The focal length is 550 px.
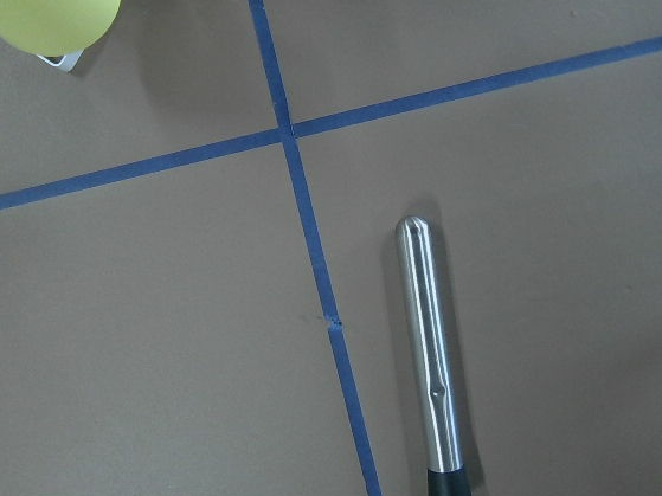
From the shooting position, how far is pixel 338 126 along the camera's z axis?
37.8cm

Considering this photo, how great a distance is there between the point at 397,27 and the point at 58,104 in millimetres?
236

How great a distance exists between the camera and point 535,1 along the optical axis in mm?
370

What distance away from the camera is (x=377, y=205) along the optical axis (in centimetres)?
38.1

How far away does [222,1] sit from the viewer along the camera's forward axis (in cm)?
37.4

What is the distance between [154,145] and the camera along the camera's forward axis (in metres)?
0.38

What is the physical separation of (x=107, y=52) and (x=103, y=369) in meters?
0.22

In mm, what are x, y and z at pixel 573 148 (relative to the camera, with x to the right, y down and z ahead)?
(166, -68, 376)

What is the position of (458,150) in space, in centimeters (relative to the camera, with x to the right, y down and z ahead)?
(8.8, -6.7, 37.8)

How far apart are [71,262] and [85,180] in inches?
2.27

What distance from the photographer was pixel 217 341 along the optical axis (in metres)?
0.39

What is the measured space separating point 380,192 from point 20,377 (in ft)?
0.94

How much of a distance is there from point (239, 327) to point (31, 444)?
0.17 metres

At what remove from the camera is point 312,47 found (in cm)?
37.5

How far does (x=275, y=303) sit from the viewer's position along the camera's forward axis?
386 millimetres

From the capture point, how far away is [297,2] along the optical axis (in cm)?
37.3

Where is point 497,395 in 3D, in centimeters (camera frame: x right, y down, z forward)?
(11.9, 10.5, 38.7)

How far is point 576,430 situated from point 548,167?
18.8cm
